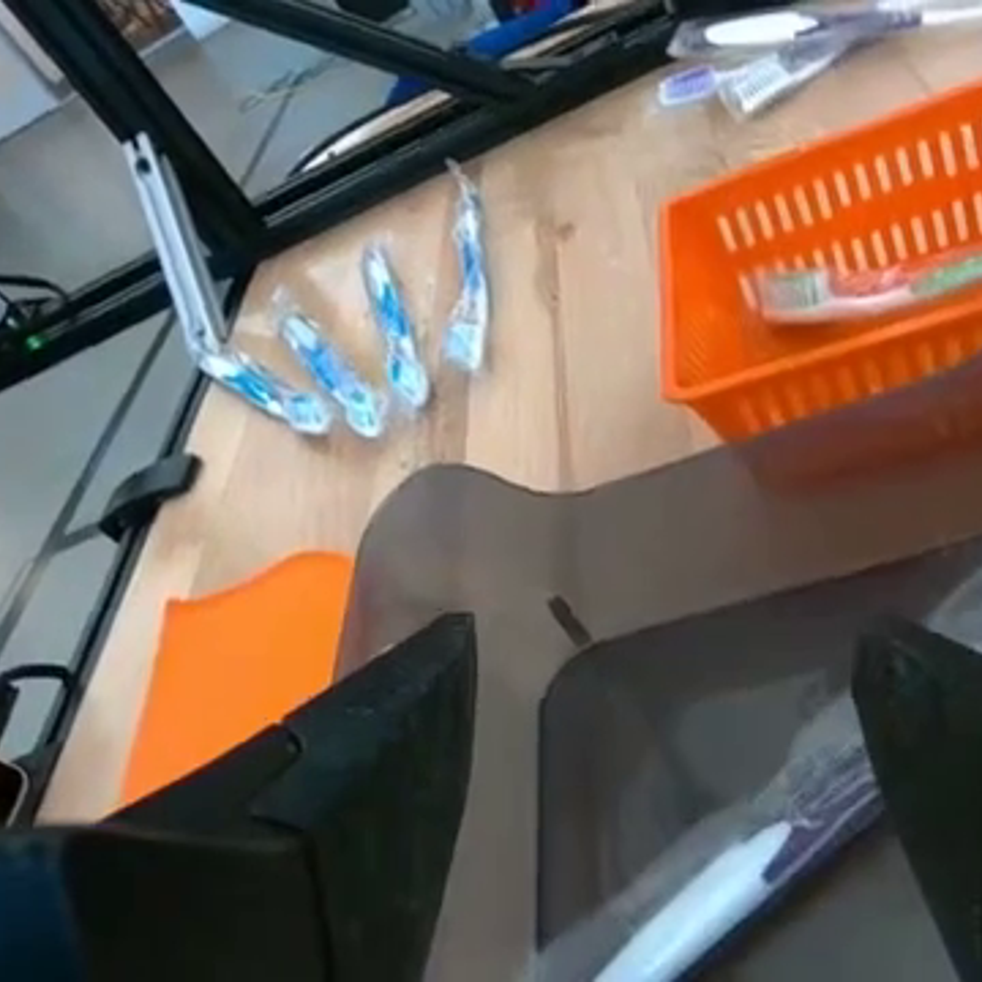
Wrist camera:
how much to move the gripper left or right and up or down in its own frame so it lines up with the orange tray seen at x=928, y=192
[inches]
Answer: Right 4.3 in, then up 1.9 in
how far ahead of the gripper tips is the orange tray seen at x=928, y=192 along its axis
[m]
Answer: 0.222 m
